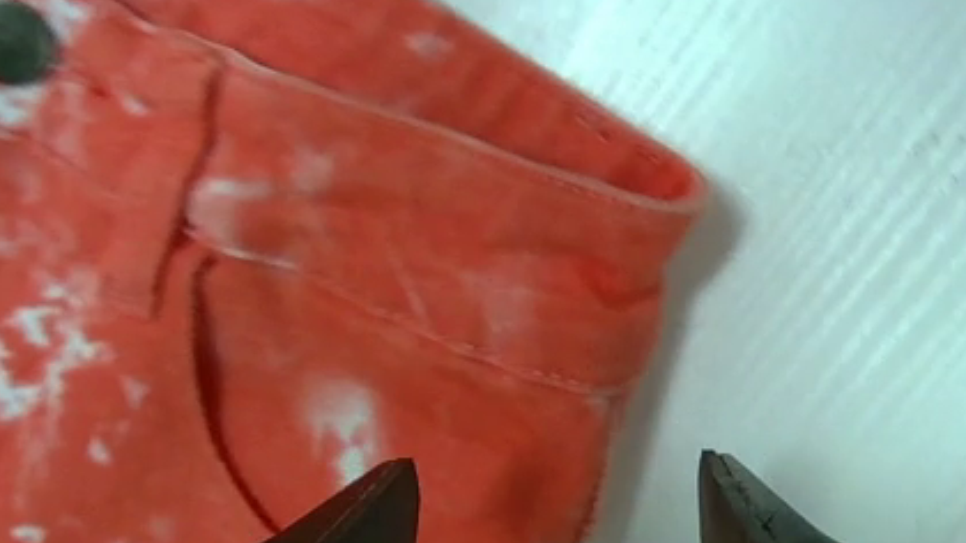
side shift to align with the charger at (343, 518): not visible
the button forward distance from tips along the approach axis: 4.1 inches
